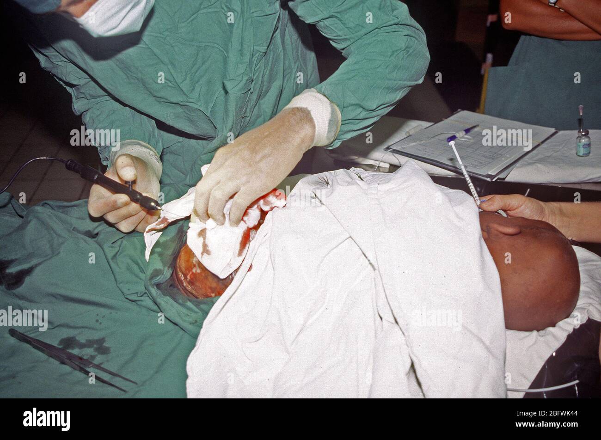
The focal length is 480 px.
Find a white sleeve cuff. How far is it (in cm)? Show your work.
Pixel: (320, 115)
Opposite edges: (304, 90), (334, 139)
Size in pixels = sqrt((334 - 304)**2 + (139 - 90)**2) = 57 px
Physical size ~ 7.3 cm
Distance = focal length * physical size / size in pixels = 480 * 7.3 / 57 = 61.5 cm
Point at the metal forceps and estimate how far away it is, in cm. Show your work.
Pixel: (67, 358)
Opposite edges: (8, 330), (137, 383)
Size in pixels = sqrt((137 - 8)**2 + (383 - 330)**2) = 139 px
Physical size ~ 16.0 cm
Distance = focal length * physical size / size in pixels = 480 * 16.0 / 139 = 55.3 cm
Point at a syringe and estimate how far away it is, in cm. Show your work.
Pixel: (469, 180)
Opposite edges: (449, 142), (504, 216)
Size in pixels = sqrt((504 - 449)**2 + (216 - 142)**2) = 92 px
Physical size ~ 12.9 cm
Distance = focal length * physical size / size in pixels = 480 * 12.9 / 92 = 67.3 cm
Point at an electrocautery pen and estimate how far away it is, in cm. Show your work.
Pixel: (112, 185)
Opposite edges: (65, 162), (160, 208)
Size in pixels = sqrt((160 - 65)**2 + (208 - 162)**2) = 106 px
Physical size ~ 13.4 cm
Distance = focal length * physical size / size in pixels = 480 * 13.4 / 106 = 60.7 cm
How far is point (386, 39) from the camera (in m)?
0.624
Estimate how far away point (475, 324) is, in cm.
52.1
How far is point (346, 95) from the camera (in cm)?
62.4
